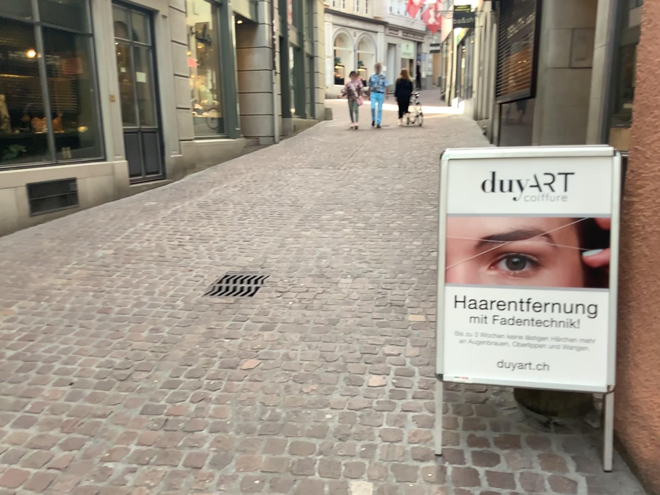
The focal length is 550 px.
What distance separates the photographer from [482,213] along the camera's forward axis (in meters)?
2.07

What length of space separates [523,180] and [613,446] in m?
1.04

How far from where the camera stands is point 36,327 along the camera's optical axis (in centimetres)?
337

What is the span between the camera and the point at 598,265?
1.98 metres

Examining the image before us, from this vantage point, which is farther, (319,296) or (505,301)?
(319,296)

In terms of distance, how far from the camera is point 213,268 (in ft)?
14.5

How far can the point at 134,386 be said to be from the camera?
2.71 m

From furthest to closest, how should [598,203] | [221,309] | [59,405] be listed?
[221,309]
[59,405]
[598,203]

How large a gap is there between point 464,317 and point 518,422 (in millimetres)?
569

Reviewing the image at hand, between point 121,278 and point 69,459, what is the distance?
7.15 ft

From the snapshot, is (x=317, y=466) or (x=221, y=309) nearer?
(x=317, y=466)

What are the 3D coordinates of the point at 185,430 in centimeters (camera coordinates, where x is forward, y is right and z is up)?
(235, -60, -79)

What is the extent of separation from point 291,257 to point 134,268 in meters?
1.29

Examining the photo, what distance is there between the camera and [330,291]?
3834 millimetres

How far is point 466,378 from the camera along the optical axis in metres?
2.07

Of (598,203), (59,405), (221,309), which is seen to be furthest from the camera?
(221,309)

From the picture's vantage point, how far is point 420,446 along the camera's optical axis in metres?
2.16

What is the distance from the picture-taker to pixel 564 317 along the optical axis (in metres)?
2.01

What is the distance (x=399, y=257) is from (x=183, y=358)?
2.11 meters

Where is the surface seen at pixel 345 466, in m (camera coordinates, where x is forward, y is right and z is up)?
(2.07, 0.08, -0.83)

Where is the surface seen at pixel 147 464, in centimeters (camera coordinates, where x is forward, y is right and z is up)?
(216, -70, -85)

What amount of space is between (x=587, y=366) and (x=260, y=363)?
5.19ft
